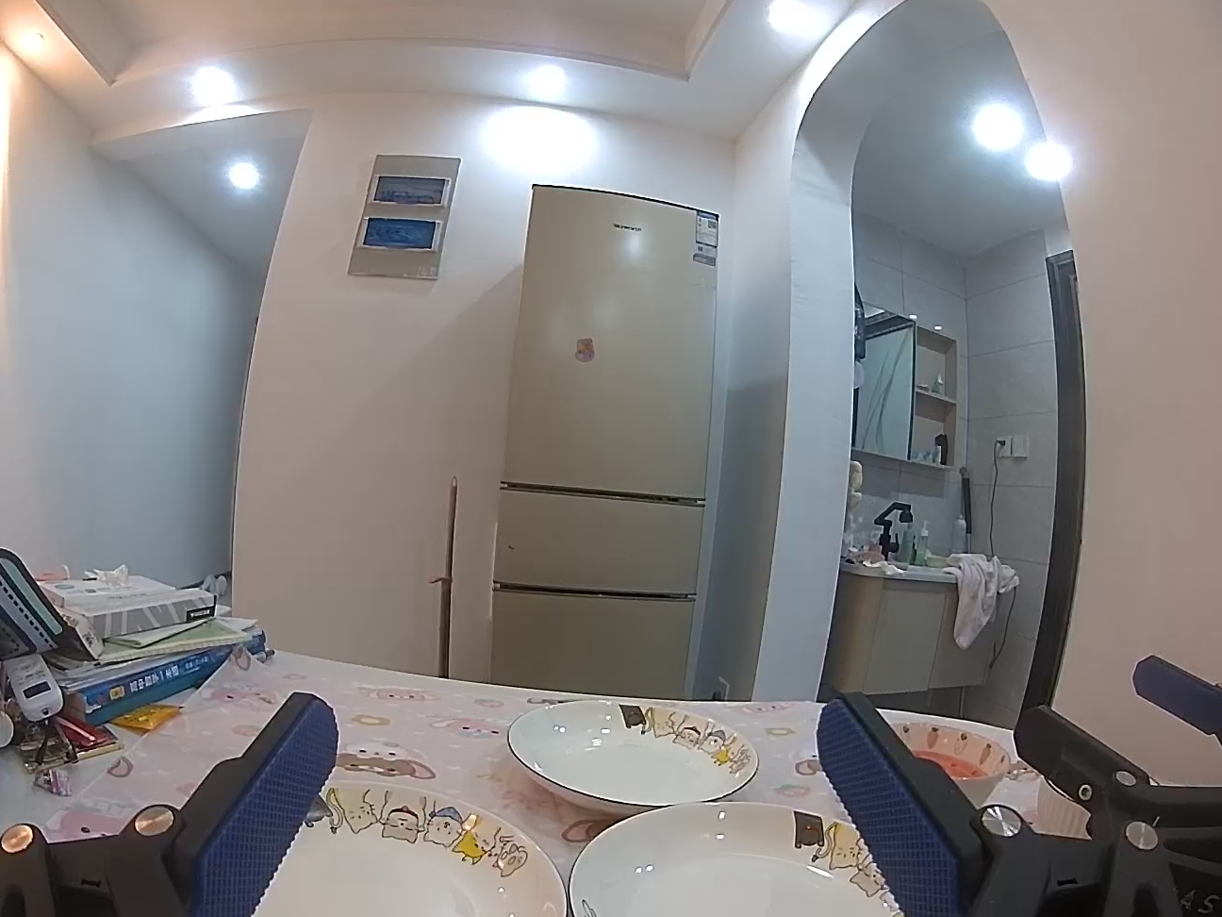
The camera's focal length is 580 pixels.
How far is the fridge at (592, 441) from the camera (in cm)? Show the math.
Real size ≈ 51.6 cm
Edges: (507, 434), (707, 452)
Size in the image = √((707 − 507)² + (452 − 434)²) = 201 px
Distance = focal length × real size ÷ size in the image = 580 × 51.6 ÷ 201 = 148.9 cm
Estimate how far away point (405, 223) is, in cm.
178.8
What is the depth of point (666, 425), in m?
1.459
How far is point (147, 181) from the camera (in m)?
2.028
